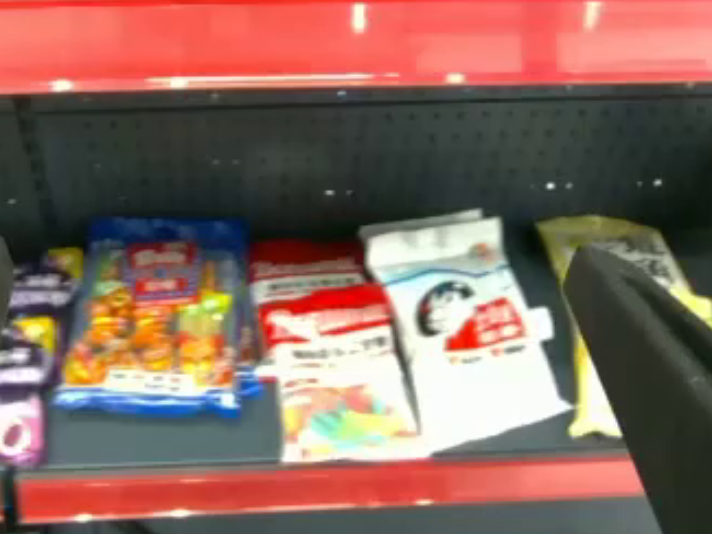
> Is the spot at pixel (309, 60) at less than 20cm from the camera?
no
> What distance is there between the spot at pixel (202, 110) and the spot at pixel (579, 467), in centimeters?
roughly 46.1cm
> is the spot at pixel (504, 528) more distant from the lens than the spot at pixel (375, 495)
yes
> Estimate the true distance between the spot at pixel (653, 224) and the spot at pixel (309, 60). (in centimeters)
roughly 65.9cm
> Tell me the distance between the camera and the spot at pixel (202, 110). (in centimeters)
roughly 66.7cm
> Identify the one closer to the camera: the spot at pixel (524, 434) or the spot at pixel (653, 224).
the spot at pixel (524, 434)
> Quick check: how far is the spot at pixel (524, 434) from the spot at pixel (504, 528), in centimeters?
roughly 41.7cm
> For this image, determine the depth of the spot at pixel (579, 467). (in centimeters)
roughly 64.4cm
